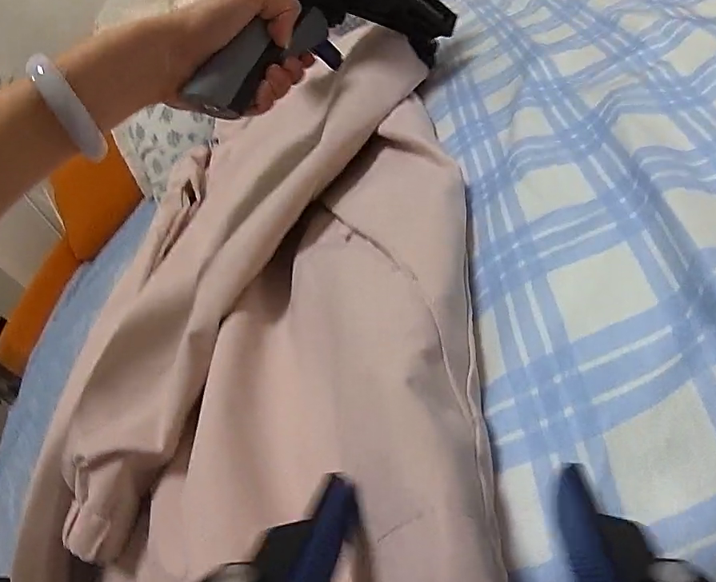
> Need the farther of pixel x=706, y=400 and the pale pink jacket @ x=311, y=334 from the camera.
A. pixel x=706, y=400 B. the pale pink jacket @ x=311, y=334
B
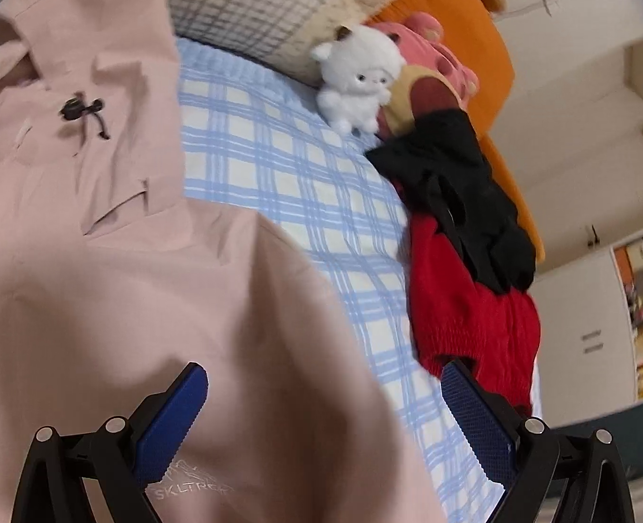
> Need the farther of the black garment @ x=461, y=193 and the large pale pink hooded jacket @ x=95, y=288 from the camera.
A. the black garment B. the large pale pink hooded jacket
A
